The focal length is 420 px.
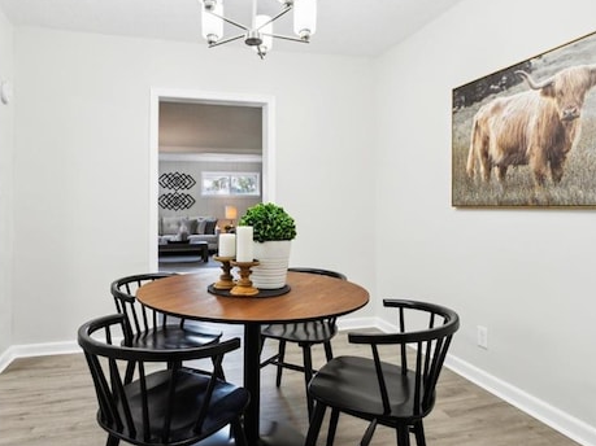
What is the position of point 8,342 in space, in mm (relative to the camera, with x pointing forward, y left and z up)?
(2841, 2080, -862)

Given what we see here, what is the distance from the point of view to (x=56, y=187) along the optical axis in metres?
3.00

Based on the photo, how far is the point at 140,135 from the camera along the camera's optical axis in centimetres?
322

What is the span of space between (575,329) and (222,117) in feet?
19.1

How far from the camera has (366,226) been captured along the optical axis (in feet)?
12.8

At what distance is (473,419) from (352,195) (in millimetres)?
2045

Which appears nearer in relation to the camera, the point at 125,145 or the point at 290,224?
the point at 290,224

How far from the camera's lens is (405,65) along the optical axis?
3.45 m

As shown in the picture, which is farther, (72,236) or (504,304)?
(72,236)

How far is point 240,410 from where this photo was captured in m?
1.39

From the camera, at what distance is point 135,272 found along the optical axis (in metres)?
3.23

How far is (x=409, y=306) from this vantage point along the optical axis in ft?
6.08

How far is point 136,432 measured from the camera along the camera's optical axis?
3.94 ft

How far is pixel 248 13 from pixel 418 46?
133cm

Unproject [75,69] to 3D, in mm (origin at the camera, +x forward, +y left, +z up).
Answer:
(3042, 1699, 1177)

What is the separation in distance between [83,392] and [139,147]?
1.80 metres

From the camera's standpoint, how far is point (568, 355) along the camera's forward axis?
7.29 ft

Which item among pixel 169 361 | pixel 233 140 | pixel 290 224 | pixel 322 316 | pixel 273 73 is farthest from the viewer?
pixel 233 140

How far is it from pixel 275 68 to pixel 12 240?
2.50 metres

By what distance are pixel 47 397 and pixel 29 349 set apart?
2.77ft

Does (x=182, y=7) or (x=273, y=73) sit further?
(x=273, y=73)

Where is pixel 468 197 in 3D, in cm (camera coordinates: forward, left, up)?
(279, -107, 16)

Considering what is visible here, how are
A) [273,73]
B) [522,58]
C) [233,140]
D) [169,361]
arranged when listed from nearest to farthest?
1. [169,361]
2. [522,58]
3. [273,73]
4. [233,140]
